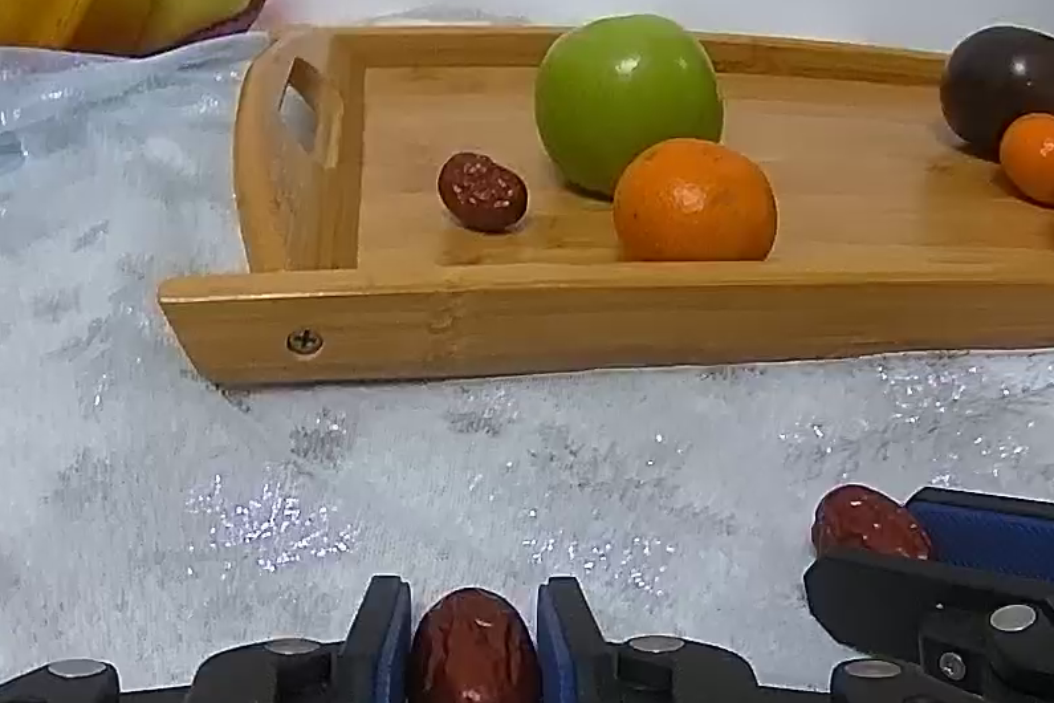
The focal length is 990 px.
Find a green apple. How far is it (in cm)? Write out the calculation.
Position in the image: (621, 86)
Edge pixels: (541, 139), (706, 53)
Span in pixels = √((706 − 541)² + (139 − 53)²) = 186 px
Physical span ≈ 5.8 cm
Depth = focal length × physical span ÷ span in pixels = 990 × 5.8 ÷ 186 = 30.9 cm
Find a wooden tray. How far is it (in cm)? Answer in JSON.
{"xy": [349, 110], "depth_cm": 36.2}
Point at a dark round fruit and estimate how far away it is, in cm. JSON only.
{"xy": [1004, 74], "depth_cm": 33.6}
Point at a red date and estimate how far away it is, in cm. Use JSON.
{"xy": [473, 685], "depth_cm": 12.4}
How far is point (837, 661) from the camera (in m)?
0.17
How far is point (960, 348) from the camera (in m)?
0.24
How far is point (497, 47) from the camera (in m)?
0.43
